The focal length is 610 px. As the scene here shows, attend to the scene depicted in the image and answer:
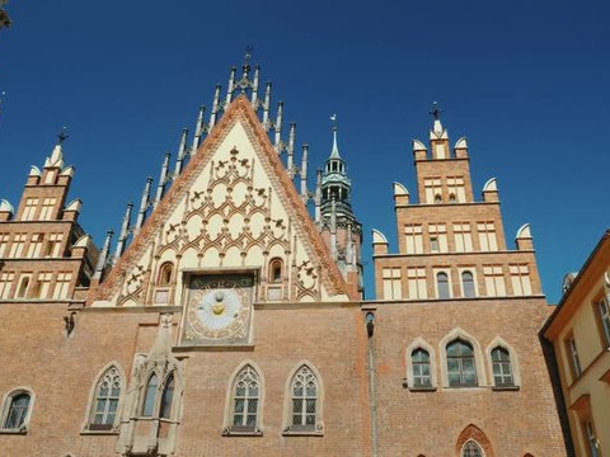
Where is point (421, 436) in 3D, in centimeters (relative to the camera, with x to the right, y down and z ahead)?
(335, 599, 1760)

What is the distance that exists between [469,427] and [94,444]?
441 inches

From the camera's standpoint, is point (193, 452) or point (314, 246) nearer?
point (193, 452)

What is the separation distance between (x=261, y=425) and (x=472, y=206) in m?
10.2

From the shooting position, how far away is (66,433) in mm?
18874

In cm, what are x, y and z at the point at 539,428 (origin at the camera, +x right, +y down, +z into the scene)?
(669, 571, 1739)

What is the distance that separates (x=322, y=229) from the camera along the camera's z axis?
72.8 feet

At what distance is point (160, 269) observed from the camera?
21818mm

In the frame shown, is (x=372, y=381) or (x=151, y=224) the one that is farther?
(x=151, y=224)

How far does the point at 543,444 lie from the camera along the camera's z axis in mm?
17113

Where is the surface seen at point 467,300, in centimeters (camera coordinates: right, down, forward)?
(522, 231, 1963)

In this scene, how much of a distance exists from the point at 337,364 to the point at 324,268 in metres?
3.55

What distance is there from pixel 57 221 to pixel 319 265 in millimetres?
10105

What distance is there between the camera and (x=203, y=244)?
22.0 m

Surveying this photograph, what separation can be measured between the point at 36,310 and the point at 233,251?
23.3 feet

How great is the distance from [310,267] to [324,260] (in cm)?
53

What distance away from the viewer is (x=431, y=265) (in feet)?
66.5

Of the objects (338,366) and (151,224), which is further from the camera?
(151,224)

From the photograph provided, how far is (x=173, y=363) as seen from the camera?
19236 mm

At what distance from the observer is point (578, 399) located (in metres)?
16.4

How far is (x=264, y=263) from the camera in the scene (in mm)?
21350
